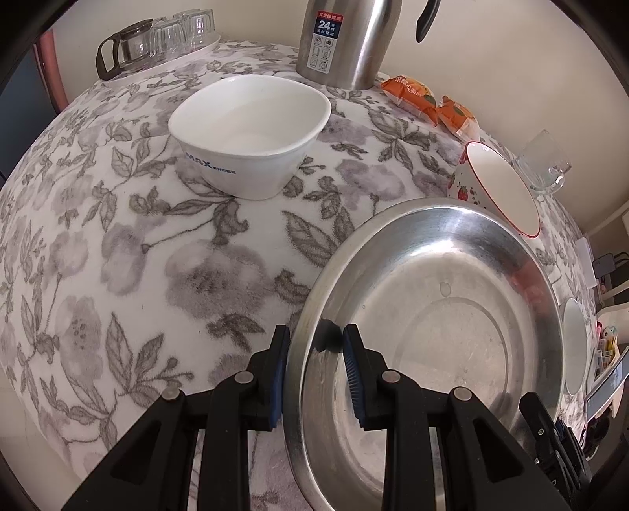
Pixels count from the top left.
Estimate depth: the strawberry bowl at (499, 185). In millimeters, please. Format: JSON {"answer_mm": 204}
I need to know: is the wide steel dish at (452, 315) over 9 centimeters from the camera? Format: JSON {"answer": true}
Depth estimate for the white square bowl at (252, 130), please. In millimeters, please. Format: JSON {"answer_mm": 206}
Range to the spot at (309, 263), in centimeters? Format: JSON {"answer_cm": 17.0}
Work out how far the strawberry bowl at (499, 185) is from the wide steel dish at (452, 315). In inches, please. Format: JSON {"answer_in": 7.2}
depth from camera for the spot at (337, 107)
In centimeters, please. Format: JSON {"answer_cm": 23.5}
